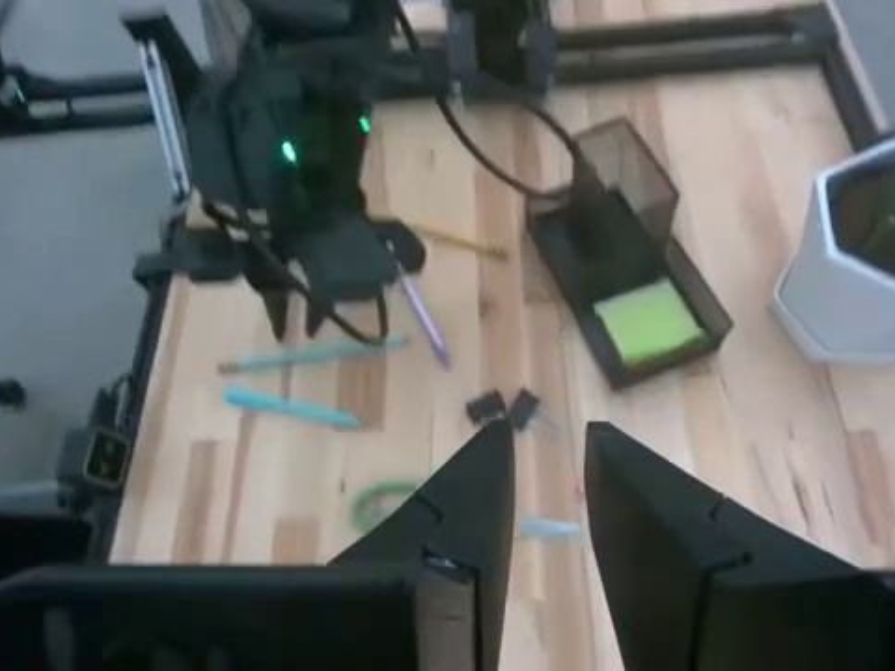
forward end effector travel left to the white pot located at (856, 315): 34 cm
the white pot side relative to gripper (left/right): Right
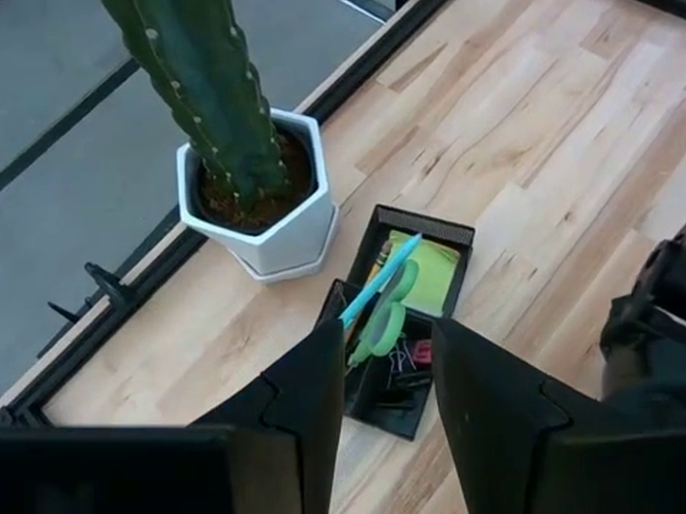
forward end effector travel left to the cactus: 19 cm
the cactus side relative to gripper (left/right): Left
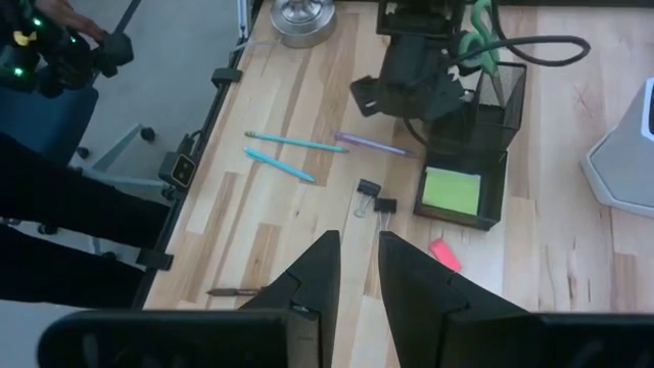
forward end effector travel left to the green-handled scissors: 30 cm
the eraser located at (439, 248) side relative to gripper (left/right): Right
